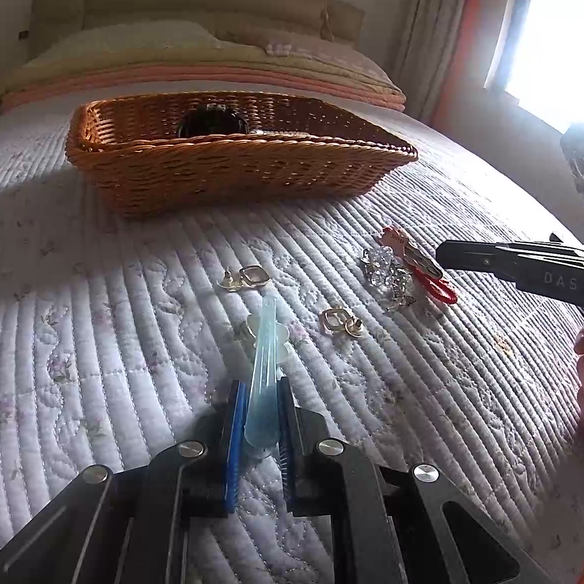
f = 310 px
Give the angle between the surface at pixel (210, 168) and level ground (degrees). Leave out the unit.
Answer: 56
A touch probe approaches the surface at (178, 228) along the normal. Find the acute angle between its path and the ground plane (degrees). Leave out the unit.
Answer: 90
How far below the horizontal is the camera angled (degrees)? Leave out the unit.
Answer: 42
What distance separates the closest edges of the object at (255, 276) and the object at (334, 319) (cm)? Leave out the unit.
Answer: 3
